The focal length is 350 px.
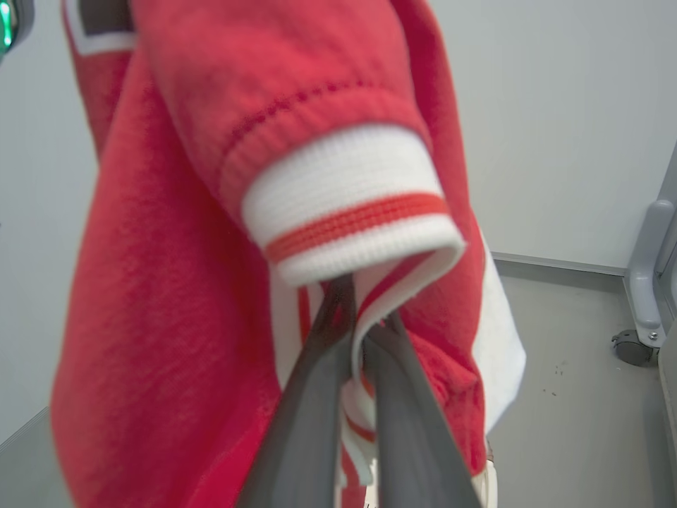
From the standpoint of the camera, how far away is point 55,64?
1.770ft

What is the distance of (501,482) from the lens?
1.551 ft

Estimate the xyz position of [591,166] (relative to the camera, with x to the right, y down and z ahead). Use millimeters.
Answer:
(470, -162, 623)

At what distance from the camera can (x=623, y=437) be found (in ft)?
1.613

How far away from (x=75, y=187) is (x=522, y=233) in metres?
0.878

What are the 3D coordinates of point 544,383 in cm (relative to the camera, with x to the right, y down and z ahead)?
(35.8, 22.6, 58.9)

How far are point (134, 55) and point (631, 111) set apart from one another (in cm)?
74.8

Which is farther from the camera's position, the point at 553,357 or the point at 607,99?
the point at 553,357

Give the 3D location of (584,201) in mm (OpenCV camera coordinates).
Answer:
(480, -102, 658)

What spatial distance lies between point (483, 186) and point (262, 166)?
758 millimetres

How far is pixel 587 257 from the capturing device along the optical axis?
710 mm

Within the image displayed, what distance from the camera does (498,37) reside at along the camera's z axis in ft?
1.924

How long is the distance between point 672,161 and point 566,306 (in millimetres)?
328

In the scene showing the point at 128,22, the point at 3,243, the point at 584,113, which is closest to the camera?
the point at 128,22

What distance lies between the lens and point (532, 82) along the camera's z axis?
599 millimetres

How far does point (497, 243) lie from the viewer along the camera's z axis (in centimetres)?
78.4

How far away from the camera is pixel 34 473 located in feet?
1.918

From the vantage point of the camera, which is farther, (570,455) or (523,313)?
(523,313)

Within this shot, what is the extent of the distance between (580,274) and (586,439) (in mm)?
435

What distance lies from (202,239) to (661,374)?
620mm

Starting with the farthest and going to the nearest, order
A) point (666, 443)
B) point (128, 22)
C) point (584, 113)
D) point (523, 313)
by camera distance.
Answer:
point (523, 313), point (584, 113), point (666, 443), point (128, 22)

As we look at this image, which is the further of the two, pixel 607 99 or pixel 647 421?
pixel 607 99

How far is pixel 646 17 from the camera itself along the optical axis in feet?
1.596
